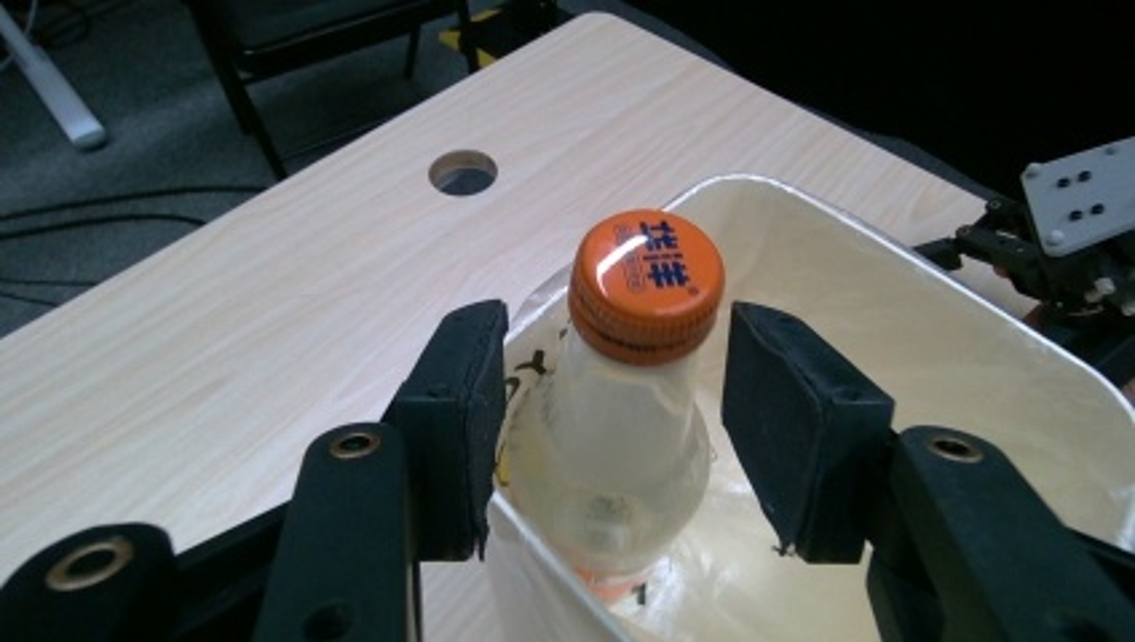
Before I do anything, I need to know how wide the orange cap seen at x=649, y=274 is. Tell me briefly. I'd estimate 2.1 cm.
